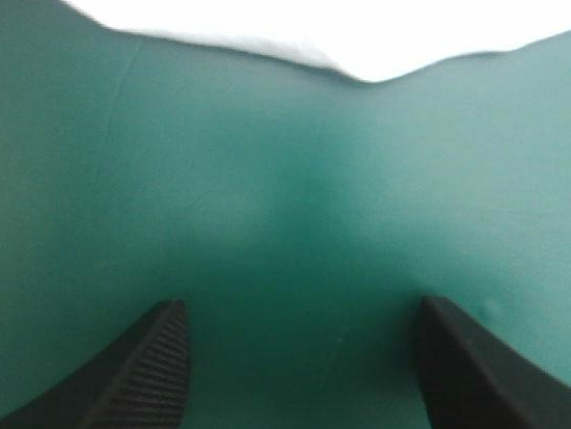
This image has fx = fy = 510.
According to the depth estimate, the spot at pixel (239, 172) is 0.116 m from the camera.
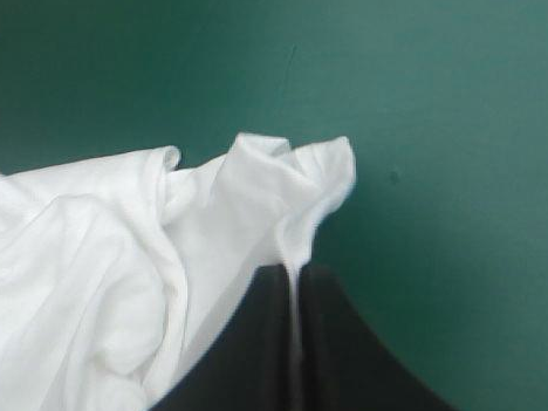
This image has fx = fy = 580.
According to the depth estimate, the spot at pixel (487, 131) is 0.225 m from the camera.
